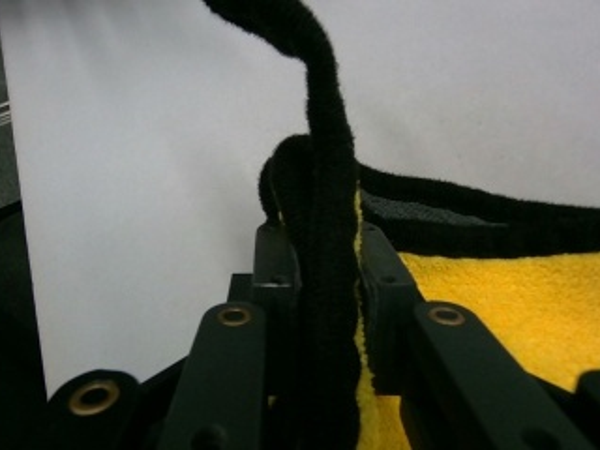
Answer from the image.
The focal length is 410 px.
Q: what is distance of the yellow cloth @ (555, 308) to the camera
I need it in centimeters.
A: 11.3 cm.
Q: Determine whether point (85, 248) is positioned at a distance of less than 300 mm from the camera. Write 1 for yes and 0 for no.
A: 1
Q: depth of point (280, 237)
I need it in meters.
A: Depth: 0.100 m.
